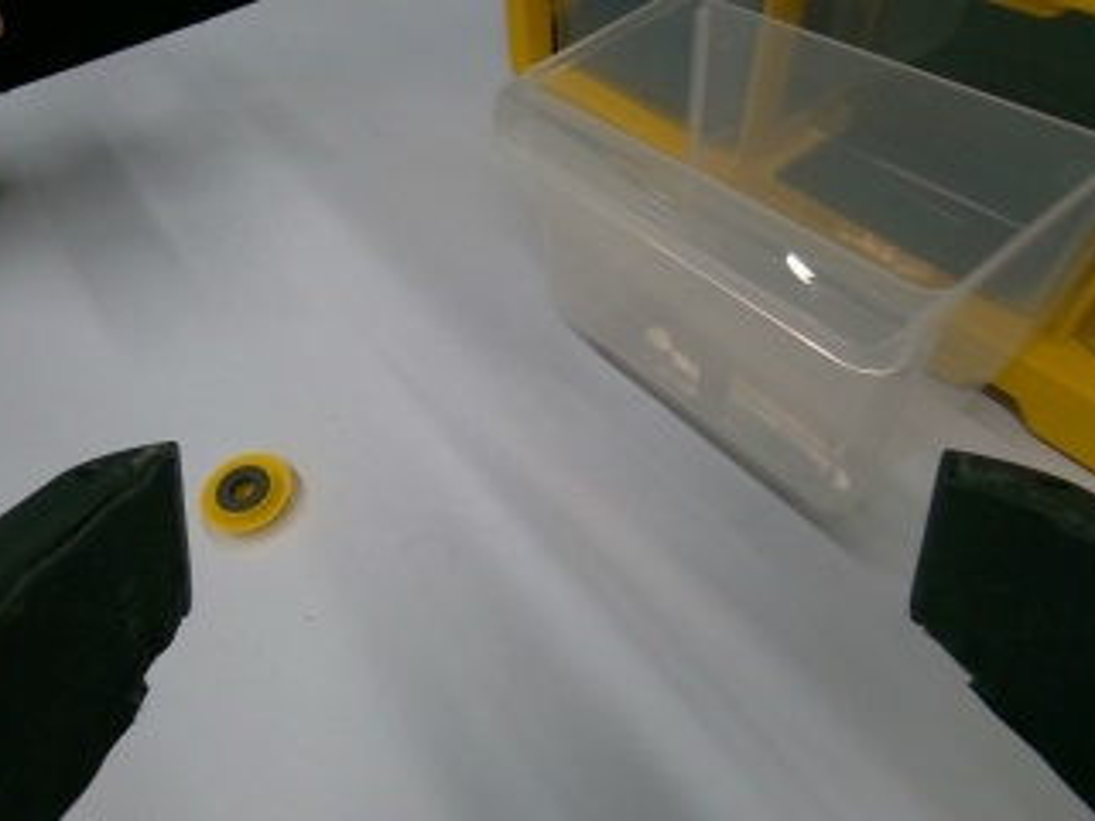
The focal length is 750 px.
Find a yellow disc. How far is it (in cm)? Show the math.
Position in the image: (251, 484)
Edge pixels: (203, 492), (292, 492)
Span in the image = 292 - 203 = 89 px
True span ~ 3.0 cm
Distance = focal length * true span / span in the image = 750 * 3.0 / 89 = 25.3 cm
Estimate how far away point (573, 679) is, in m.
0.195
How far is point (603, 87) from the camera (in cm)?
20.9
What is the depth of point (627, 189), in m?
0.167
